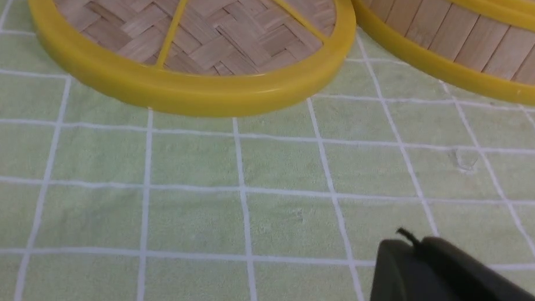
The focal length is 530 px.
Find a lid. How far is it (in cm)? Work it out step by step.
Pixel: (205, 3)
Opposite edges: (30, 6), (354, 25)
Span in pixels = √((354 − 30)² + (25 − 6)²) = 325 px
Real span ≈ 21.0 cm
Distance = focal length × real span ÷ span in pixels = 530 × 21.0 ÷ 325 = 34.2 cm
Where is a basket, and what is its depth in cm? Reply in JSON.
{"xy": [482, 37], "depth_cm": 32.6}
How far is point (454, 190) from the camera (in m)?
0.28
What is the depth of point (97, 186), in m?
0.25
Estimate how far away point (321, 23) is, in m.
0.35
